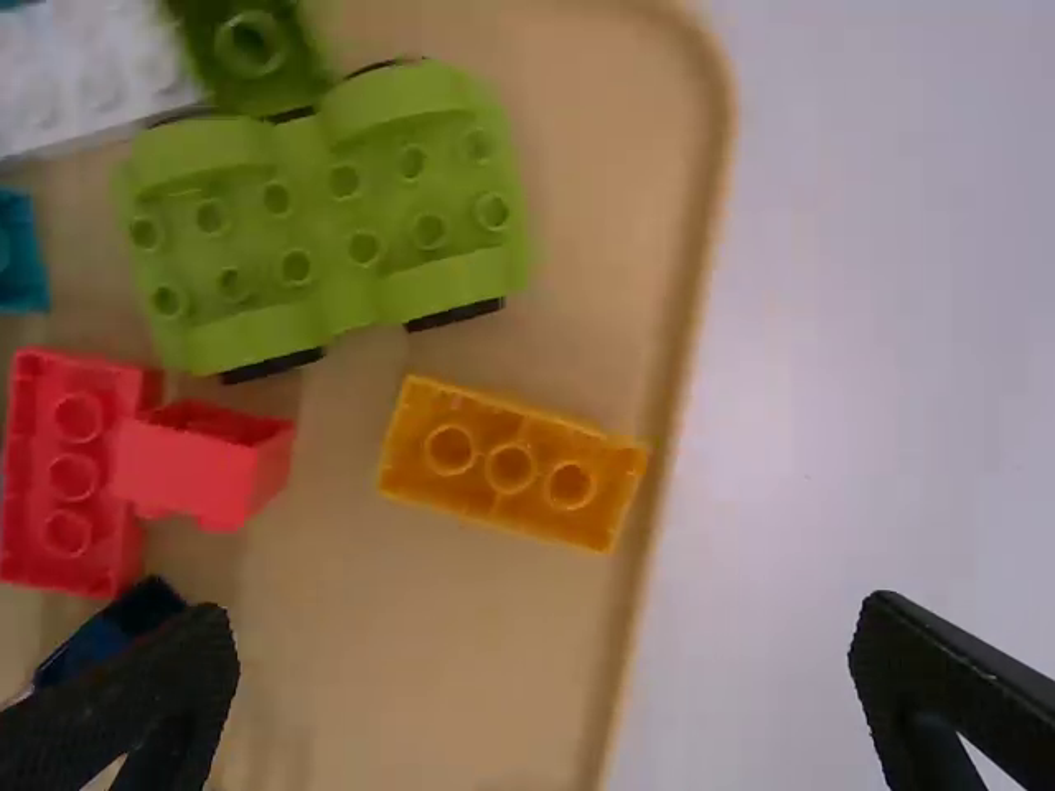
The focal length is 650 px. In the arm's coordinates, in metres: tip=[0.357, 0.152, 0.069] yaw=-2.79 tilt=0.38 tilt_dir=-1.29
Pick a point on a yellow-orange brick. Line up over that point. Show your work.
Yellow-orange brick: pixel (510, 470)
Going straight down, the gripper lands at: (535, 507)
Offset right in the picture ~ -0.007 m
Offset up in the picture ~ 0.011 m
Picture right, in the arm's axes = (cos(yaw), sin(yaw)) = (cos(-2.79), sin(-2.79)) = (-0.939, -0.344)
Picture up, in the arm's axes = (-sin(yaw), cos(yaw)) = (0.344, -0.939)
Move = offset right * picture right + offset up * picture up = -0.007 * (-0.939, -0.344) + 0.011 * (0.344, -0.939) = (0.010, -0.008) m
Target = tip + move = (0.357, 0.152) + (0.010, -0.008) = (0.367, 0.144) m
Length of the move = sqrt(0.010**2 + (-0.008)**2) = 0.013 m
Lined up before moving (within 0.02 m)? 0.013 < 0.02, so yes
